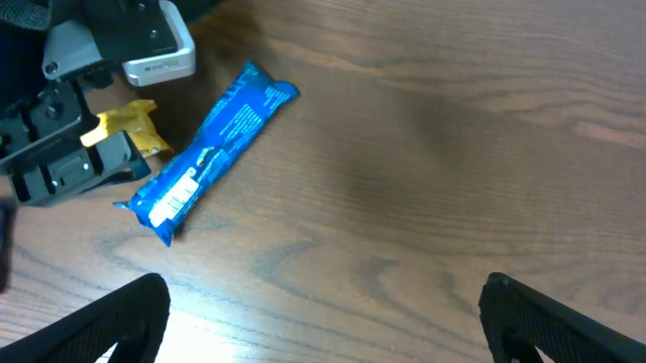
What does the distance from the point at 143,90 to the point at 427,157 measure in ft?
0.966

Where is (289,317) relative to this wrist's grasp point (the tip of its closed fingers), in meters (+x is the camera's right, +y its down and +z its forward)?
(-0.027, 0.087, 0.196)

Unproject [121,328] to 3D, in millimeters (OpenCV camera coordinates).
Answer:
(-47, 35, 77)

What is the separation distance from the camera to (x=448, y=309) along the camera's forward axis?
0.305 m

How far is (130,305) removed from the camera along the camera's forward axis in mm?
80

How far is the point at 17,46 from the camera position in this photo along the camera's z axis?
166mm

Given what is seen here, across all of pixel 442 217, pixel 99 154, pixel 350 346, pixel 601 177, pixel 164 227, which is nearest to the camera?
pixel 99 154

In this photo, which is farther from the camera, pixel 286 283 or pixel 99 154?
pixel 286 283

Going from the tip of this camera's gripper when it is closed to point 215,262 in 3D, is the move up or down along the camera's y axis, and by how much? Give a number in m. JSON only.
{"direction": "down", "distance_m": 0.040}

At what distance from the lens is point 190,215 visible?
0.992ft

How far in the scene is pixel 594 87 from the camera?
37.7cm

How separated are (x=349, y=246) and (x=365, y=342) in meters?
0.085

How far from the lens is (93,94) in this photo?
0.318 meters

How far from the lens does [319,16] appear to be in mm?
364

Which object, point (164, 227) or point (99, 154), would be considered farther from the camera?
point (164, 227)

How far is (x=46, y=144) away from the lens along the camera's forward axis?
0.183 m

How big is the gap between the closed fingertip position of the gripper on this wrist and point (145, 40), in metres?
0.180

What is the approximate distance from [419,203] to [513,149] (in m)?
0.124

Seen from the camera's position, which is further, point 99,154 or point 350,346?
point 350,346

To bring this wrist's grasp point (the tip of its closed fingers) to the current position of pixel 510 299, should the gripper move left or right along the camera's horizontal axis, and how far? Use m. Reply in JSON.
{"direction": "right", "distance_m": 0.046}

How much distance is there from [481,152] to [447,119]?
0.164 feet

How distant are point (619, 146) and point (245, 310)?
0.433 metres

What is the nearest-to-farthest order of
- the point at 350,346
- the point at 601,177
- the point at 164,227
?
the point at 164,227 < the point at 350,346 < the point at 601,177

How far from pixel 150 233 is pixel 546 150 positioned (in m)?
0.411

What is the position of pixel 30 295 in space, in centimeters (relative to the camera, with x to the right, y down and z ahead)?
(-24.5, 9.9, 27.5)

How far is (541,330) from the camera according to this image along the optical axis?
2.65 inches

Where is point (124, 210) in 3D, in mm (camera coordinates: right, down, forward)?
(-179, 28, 298)
